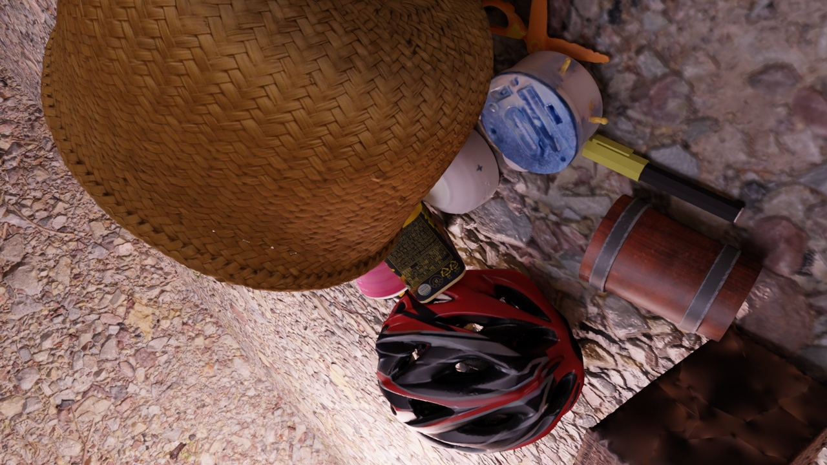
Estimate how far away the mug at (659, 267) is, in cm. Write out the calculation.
Endpoints: (595, 230), (741, 306)
Actual span ≈ 13.4 cm
Span in the image = √((741 - 595)² + (306 - 230)²) = 165 px
Focal length ≈ 590 px
Depth = focal length · actual span / span in the image = 590 · 13.4 / 165 = 47.9 cm
